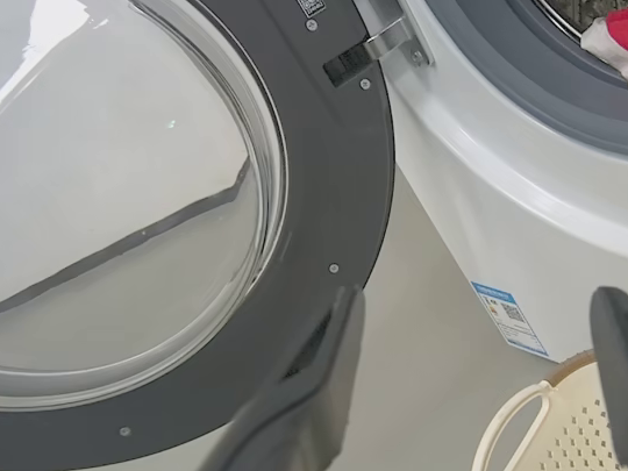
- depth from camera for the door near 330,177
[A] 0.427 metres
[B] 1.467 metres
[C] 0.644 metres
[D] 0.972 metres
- [A]
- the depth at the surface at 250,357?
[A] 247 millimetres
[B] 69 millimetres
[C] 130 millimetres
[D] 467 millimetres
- [D]
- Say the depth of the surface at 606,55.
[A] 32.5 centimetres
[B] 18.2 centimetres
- [A]
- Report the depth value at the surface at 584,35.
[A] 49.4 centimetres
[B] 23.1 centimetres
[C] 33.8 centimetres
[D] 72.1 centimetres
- [C]
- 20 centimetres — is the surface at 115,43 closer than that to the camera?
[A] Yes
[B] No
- [B]
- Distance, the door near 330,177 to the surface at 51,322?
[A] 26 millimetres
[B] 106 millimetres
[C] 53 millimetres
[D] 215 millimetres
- [D]
